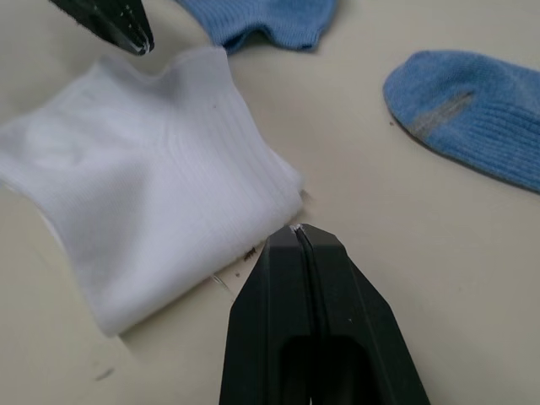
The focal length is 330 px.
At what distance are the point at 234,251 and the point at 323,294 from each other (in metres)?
0.056

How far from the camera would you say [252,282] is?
7.2cm

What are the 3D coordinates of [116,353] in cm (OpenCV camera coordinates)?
(-5.1, 5.0, 10.7)

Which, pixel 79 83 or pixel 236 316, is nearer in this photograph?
pixel 236 316

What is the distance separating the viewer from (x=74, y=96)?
165mm

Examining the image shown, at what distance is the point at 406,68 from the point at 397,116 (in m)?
0.028

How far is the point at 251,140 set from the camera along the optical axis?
0.137 metres

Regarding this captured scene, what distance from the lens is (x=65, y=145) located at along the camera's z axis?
0.142 meters

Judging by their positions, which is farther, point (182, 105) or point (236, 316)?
point (182, 105)

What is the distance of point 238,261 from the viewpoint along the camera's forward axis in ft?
0.390

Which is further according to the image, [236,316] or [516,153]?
[516,153]

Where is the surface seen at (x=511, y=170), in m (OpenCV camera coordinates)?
(0.100, -0.012, 0.135)

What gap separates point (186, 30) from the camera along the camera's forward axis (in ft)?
0.673

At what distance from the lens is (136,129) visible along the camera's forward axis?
14.7cm

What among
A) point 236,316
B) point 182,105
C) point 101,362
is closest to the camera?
point 236,316

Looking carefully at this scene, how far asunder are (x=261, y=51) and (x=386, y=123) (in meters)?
0.086

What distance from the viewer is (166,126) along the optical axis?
0.147 m

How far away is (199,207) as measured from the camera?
12.2 centimetres

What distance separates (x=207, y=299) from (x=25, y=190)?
7.9 centimetres

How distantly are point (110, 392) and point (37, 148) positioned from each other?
10.4cm

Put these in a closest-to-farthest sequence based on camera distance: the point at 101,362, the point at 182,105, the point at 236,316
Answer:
the point at 236,316 < the point at 101,362 < the point at 182,105

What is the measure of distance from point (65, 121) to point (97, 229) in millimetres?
69

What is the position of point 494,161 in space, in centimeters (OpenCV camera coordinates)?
(9.4, -1.6, 13.7)
